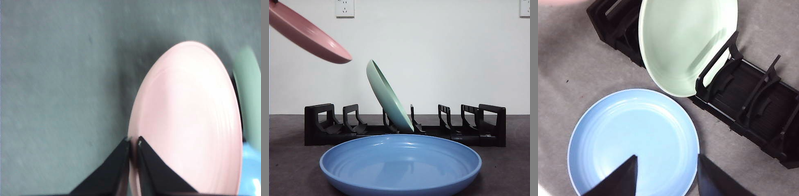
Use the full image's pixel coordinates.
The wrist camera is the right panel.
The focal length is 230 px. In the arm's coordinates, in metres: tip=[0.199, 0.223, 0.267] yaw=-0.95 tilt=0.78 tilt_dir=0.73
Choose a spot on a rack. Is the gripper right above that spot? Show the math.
Rack: pixel (763, 114)
Where the gripper would land: (681, 188)
Gap right in the image ≈ 0.136 m
Gap up in the image ≈ 0.118 m
Image right, in the arm's axes = (cos(yaw), sin(yaw)) = (cos(-0.95), sin(-0.95)) = (0.582, -0.813)
Image up, in the arm's axes = (-sin(yaw), cos(yaw)) = (0.813, 0.582)
Move = gap right * image right + gap up * image up = 0.136 * (0.582, -0.813) + 0.118 * (0.813, 0.582) = (0.175, -0.042) m
Goal = tip + move = (0.199, 0.223) + (0.175, -0.042) = (0.374, 0.181) m
Length of the move = sqrt(0.175^2 + (-0.042)^2) = 0.180 m
Lined up (within 0.02 m)? 0.180 >= 0.02, so no
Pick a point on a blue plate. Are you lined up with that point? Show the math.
Blue plate: pixel (634, 150)
Where the gripper would land: (681, 188)
Gap right in the image ≈ -0.074 m
Gap up in the image ≈ 0.058 m
Image right, in the arm's axes = (cos(yaw), sin(yaw)) = (cos(-0.95), sin(-0.95)) = (0.582, -0.813)
Image up, in the arm's axes = (-sin(yaw), cos(yaw)) = (0.813, 0.582)
Move = gap right * image right + gap up * image up = -0.074 * (0.582, -0.813) + 0.058 * (0.813, 0.582) = (0.004, 0.094) m
Goal = tip + move = (0.199, 0.223) + (0.004, 0.094) = (0.203, 0.317) m
Length of the move = sqrt(0.004^2 + 0.094^2) = 0.094 m
Lined up (within 0.02 m)? 0.094 >= 0.02, so no
